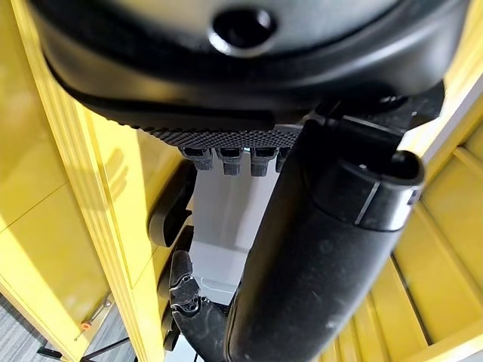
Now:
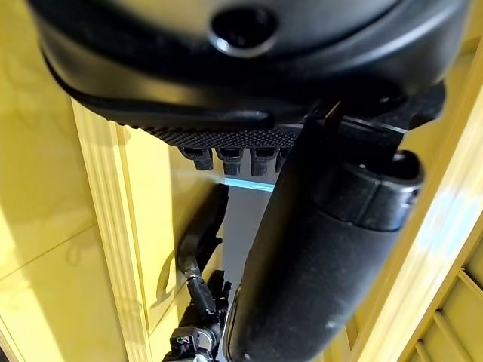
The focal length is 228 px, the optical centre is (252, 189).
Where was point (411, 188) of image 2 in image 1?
on the gripper
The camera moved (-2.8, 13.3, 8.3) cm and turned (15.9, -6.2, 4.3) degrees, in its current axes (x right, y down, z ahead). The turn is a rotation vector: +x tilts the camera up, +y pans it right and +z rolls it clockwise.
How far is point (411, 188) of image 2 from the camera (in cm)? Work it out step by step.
Same point in image 1: it moves with the camera, so can't triangulate
Depth by eye ~ 5.6 cm
